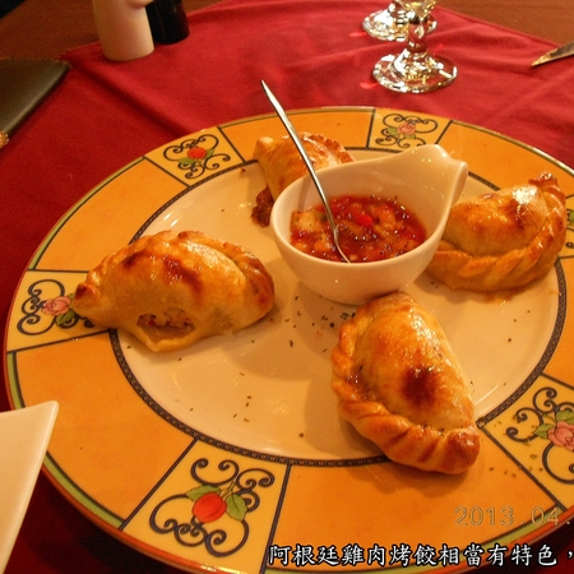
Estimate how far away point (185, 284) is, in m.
0.237
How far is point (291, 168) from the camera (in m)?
0.304
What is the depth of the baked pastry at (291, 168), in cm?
32.2
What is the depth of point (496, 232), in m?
0.268
